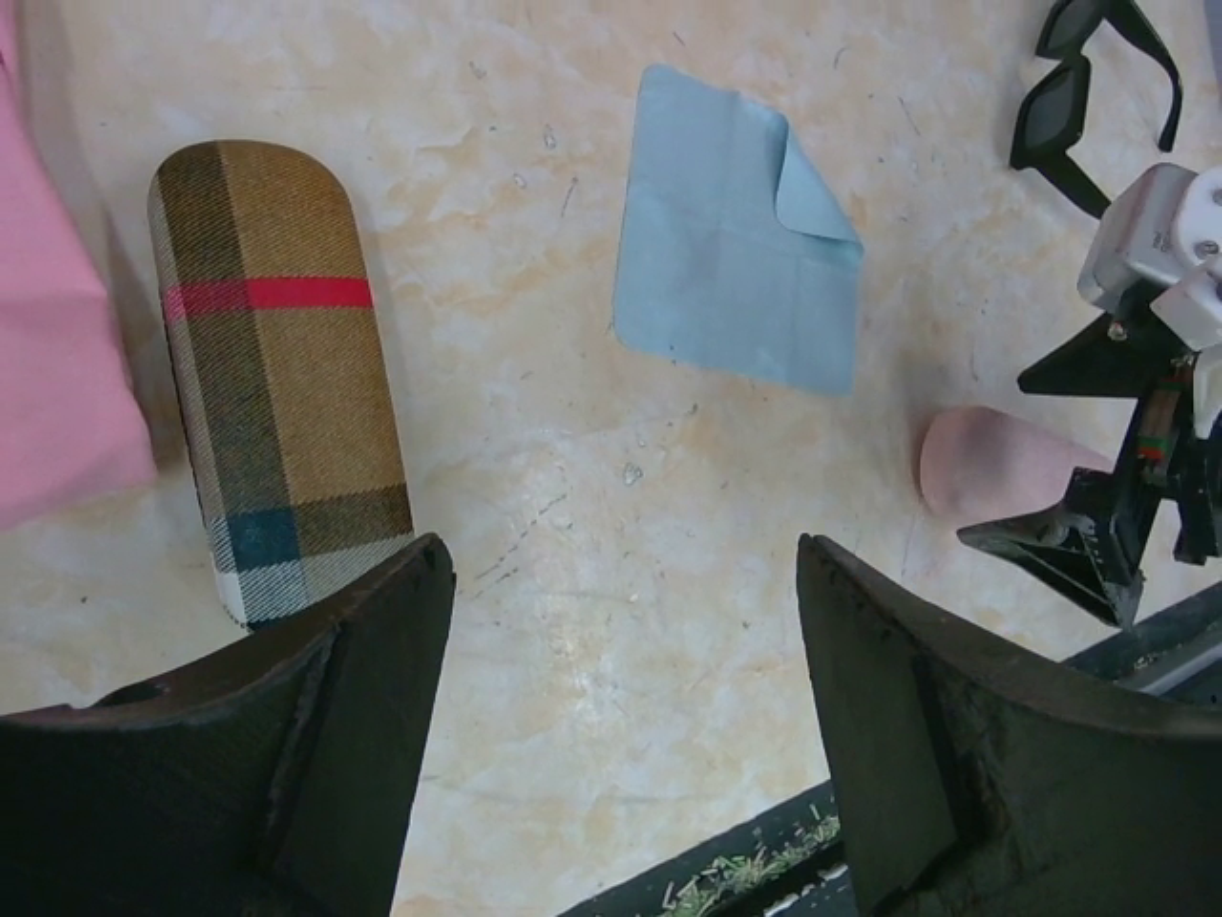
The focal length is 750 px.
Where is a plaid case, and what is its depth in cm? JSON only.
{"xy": [260, 266], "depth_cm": 22.3}
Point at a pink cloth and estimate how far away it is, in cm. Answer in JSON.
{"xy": [73, 434], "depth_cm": 20.6}
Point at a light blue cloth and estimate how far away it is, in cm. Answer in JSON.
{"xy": [739, 249], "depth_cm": 35.6}
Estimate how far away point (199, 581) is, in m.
0.243
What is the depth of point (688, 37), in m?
0.351
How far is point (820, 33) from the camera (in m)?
0.390
